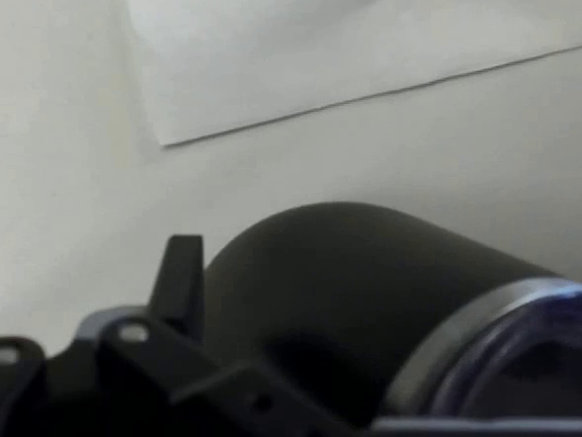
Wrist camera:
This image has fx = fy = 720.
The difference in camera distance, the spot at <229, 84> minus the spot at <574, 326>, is 0.065 m.
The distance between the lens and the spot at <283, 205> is 0.230 m.
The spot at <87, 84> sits 0.202 m from the camera.
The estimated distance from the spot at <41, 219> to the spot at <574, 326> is 0.143 m.
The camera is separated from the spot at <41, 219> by 0.208 m.
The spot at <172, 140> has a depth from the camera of 0.213 m.
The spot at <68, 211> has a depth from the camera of 0.210 m.
